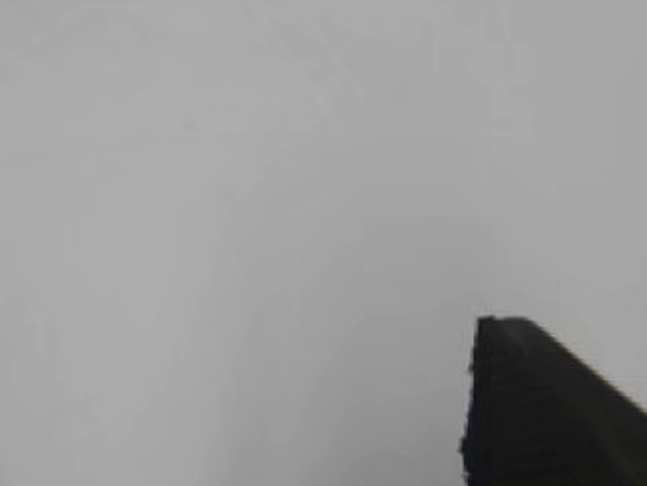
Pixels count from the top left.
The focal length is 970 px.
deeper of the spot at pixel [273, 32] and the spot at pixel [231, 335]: spot at pixel [273, 32]
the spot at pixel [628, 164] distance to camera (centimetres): 43.0
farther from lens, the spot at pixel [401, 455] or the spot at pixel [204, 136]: spot at pixel [204, 136]
